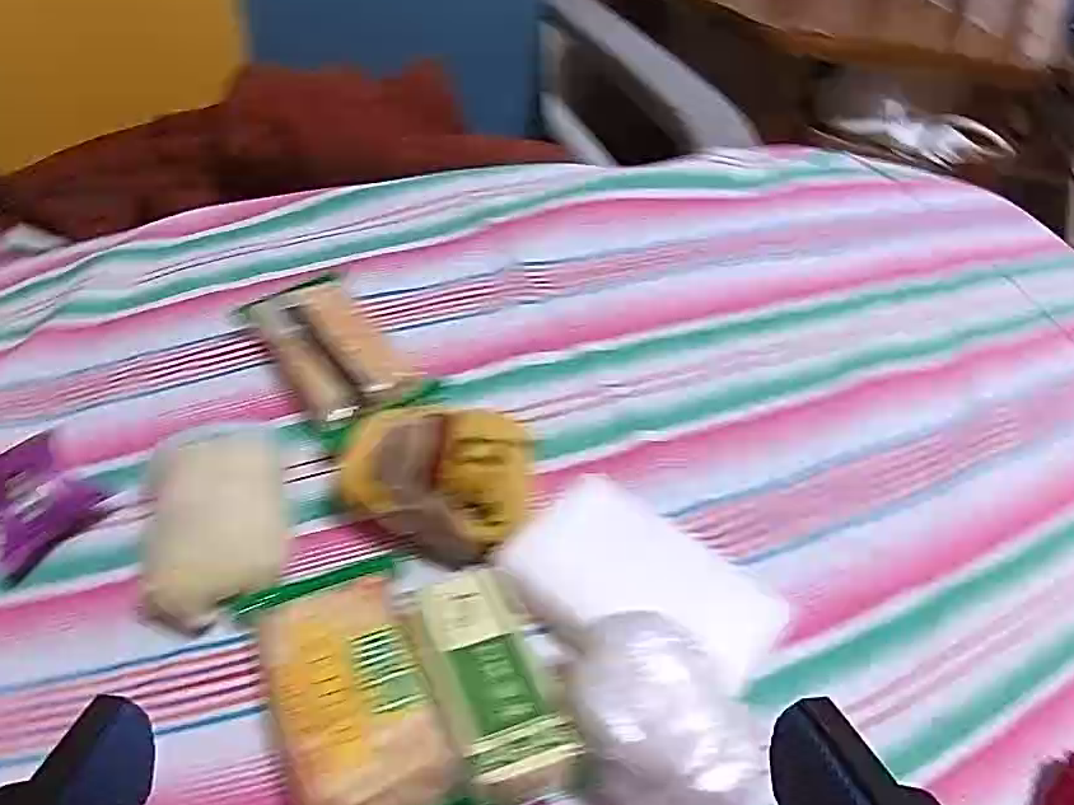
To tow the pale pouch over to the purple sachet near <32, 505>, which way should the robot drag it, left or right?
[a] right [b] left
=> [b] left
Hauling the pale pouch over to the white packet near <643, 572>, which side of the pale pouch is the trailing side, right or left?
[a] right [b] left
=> [b] left
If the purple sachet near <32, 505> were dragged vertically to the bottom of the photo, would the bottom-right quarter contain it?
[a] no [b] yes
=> [a] no
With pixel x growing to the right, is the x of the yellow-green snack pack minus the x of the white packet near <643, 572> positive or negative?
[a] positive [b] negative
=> [b] negative
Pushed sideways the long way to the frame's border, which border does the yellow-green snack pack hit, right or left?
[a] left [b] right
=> [b] right
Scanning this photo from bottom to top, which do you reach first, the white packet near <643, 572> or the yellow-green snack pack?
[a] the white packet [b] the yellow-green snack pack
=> [b] the yellow-green snack pack
